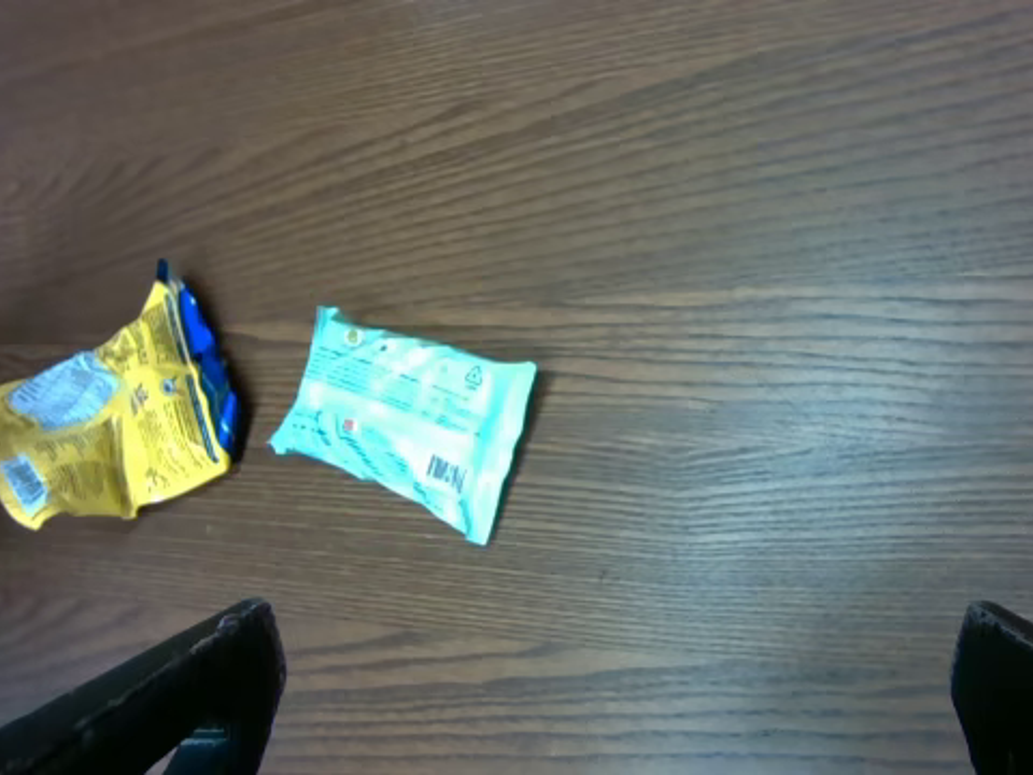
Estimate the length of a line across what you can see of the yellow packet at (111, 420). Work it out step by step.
True span ≈ 10.2 cm
Edge pixels: (69, 357), (163, 498)
Apparent span = √((163 - 69)² + (498 - 357)²) = 169 px
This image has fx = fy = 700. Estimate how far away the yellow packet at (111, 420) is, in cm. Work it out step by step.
Depth = focal length × true span / apparent span = 700 × 10.2 / 169 = 42.2 cm
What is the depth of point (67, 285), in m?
0.465
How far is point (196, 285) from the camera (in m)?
0.428
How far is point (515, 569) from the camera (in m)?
0.333
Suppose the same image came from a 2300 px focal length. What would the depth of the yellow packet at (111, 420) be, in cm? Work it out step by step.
Depth = focal length × true span / apparent span = 2300 × 10.2 / 169 = 138.8 cm
